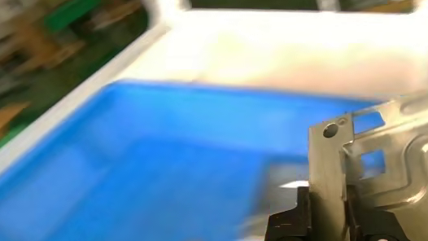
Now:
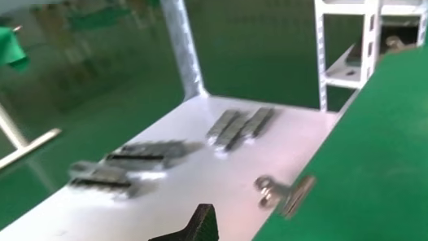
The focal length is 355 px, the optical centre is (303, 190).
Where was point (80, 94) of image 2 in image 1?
hidden
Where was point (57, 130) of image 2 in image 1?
hidden
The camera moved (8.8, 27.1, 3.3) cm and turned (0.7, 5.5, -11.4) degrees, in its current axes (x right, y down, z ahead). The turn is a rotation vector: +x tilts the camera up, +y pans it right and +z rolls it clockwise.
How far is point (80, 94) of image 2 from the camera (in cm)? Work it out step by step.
Same point in image 1: hidden, so can't triangulate
Estimated depth ≈ 237.6 cm
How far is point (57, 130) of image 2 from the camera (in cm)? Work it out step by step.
Same point in image 1: hidden, so can't triangulate
Estimated depth ≈ 207.4 cm
